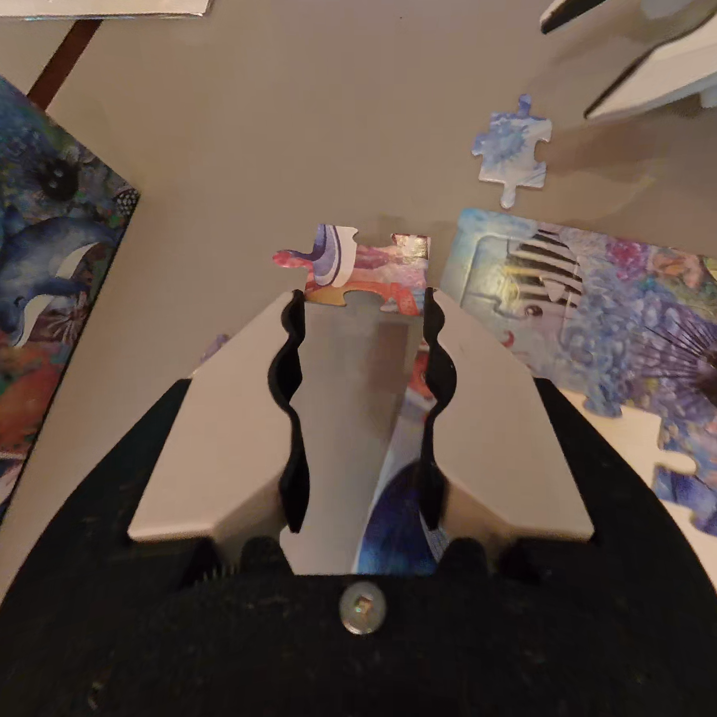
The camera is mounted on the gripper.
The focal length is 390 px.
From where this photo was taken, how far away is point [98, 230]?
0.208 m
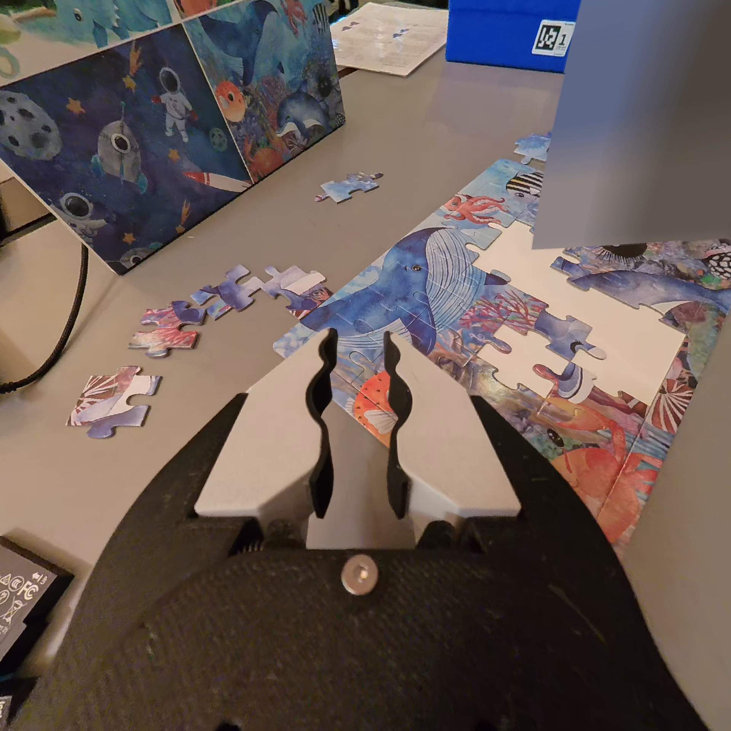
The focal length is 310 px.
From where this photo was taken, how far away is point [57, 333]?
0.220 m
